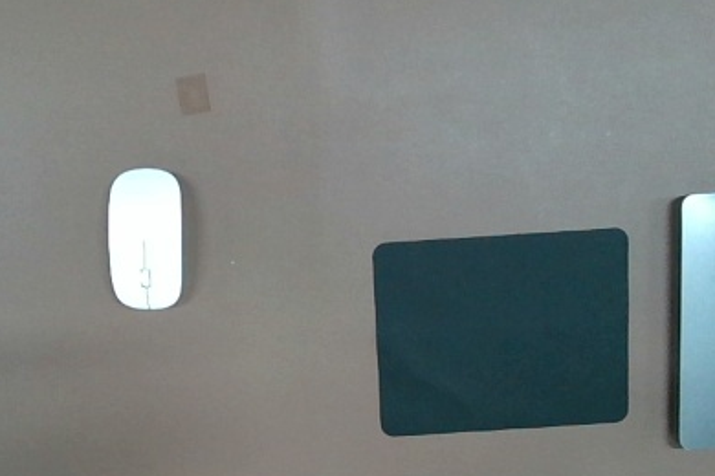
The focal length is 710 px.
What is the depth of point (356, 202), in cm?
57.1
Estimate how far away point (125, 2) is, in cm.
55.2
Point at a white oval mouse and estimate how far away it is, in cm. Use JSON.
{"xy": [143, 231], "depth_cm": 56.8}
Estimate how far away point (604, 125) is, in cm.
55.9
